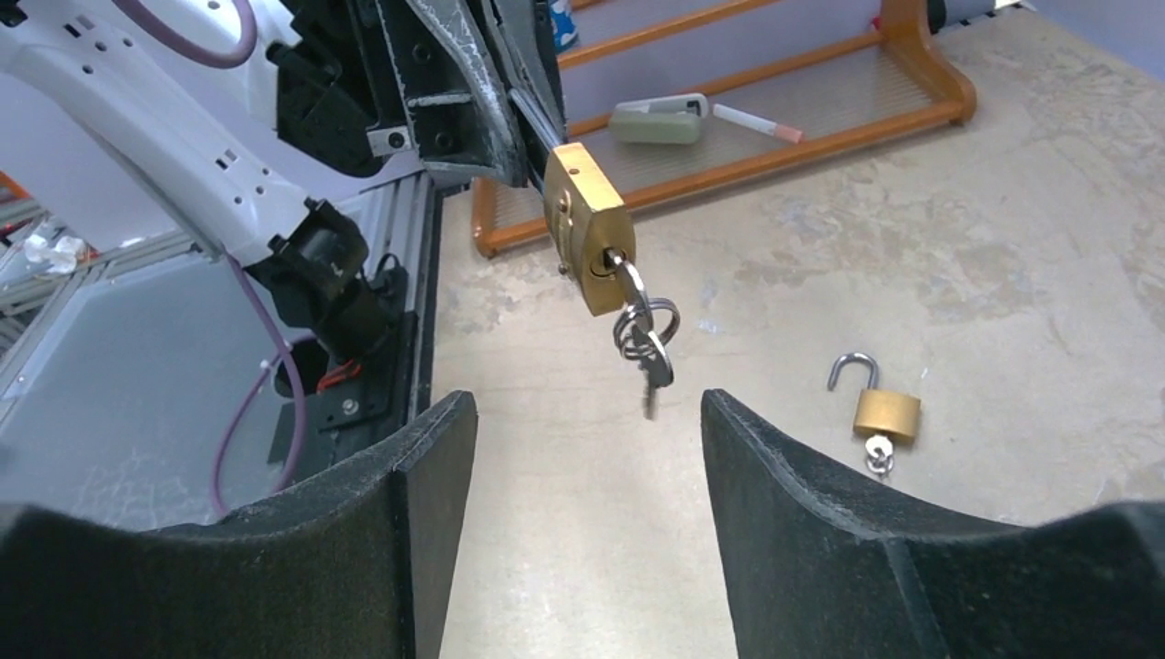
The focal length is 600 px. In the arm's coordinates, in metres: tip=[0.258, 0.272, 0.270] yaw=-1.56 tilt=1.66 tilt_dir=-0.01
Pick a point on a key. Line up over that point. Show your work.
Key: at (629, 280)
Where the gripper would land: below the image
Offset right in the image ≈ 0.018 m
Offset up in the image ≈ 0.006 m
Image right, in the arm's axes = (cos(yaw), sin(yaw)) = (cos(-1.56), sin(-1.56)) = (0.011, -1.000)
Image up, in the arm's axes = (-sin(yaw), cos(yaw)) = (1.000, 0.011)
Move = offset right · image right + offset up · image up = 0.018 · (0.011, -1.000) + 0.006 · (1.000, 0.011) = (0.006, -0.018) m
Target = tip + move = (0.258, 0.272) + (0.006, -0.018) = (0.264, 0.254) m
Length of the move = √(0.006² + (-0.018)²) = 0.019 m
Lined up before moving (within 0.02 m)? 0.019 < 0.02, so yes
